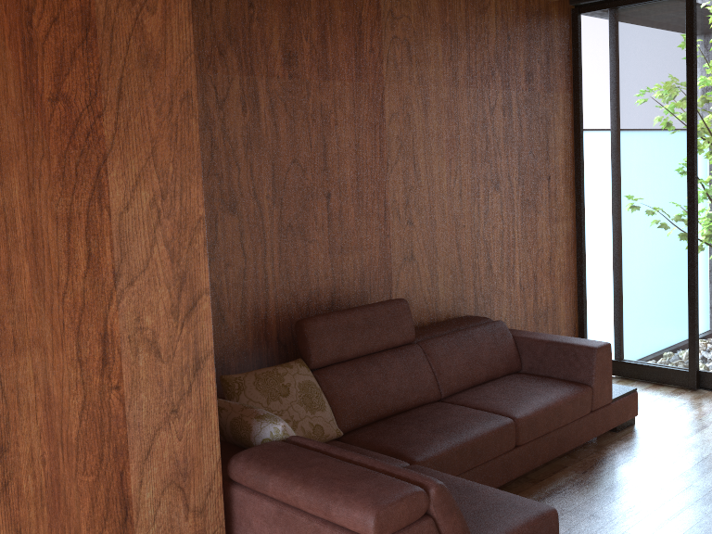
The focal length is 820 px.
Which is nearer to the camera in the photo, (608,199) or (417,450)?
(417,450)

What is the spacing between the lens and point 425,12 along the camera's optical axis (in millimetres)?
4054

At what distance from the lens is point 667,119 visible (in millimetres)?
4612

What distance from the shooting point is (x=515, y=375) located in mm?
4042

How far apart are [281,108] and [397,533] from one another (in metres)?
1.99

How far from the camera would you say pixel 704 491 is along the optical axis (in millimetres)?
3308

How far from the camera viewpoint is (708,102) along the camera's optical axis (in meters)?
4.48

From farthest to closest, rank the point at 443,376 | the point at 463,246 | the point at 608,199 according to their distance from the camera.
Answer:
1. the point at 608,199
2. the point at 463,246
3. the point at 443,376

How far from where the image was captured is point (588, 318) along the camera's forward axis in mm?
5156

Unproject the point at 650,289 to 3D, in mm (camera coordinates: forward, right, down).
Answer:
(4825, 1747, 135)

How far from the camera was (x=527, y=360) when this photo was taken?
4.12 meters

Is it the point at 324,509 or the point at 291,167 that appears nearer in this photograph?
the point at 324,509

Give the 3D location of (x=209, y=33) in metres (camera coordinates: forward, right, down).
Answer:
(3.21, -0.57, -0.91)

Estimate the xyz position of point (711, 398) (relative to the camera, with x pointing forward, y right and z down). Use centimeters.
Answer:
(453, 198, 73)

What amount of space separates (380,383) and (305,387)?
1.33ft

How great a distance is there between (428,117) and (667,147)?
1.51 m

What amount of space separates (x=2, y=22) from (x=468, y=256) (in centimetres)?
294

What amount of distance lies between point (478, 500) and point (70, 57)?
68.5 inches

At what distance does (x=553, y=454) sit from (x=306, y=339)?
123 cm

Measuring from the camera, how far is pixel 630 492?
3.34 m

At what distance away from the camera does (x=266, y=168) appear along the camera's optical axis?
3441 millimetres

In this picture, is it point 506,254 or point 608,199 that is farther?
point 608,199

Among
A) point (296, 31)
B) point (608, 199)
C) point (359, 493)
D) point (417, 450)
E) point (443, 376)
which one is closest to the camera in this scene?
point (359, 493)
